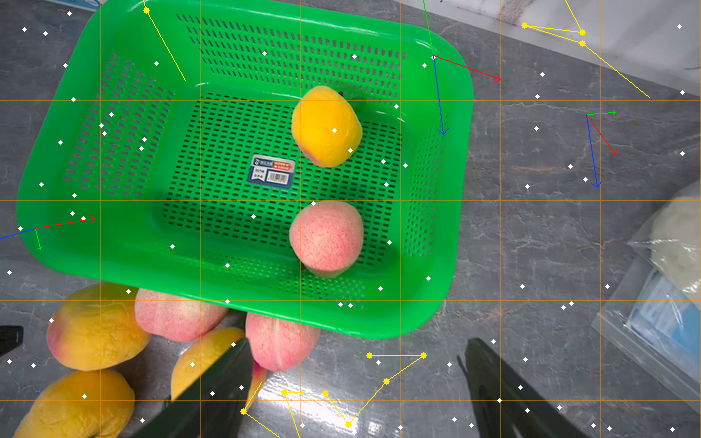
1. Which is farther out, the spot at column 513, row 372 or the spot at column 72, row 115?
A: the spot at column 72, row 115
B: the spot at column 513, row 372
A
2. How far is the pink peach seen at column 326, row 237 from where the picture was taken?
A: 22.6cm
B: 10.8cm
A
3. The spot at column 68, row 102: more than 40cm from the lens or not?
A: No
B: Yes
A
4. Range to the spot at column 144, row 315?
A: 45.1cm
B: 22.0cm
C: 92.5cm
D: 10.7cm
B
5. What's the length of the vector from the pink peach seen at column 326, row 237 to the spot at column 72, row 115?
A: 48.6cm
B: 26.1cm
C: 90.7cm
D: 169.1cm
B
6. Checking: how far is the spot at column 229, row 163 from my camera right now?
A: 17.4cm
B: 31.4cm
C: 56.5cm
B
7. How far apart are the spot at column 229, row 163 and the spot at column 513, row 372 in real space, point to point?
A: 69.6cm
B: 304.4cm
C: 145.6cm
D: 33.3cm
D
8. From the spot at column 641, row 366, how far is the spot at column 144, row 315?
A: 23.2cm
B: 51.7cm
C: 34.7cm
B
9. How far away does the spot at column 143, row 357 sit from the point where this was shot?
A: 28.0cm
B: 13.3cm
A
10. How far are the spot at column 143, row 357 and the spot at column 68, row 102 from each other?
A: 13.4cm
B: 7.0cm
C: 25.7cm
C
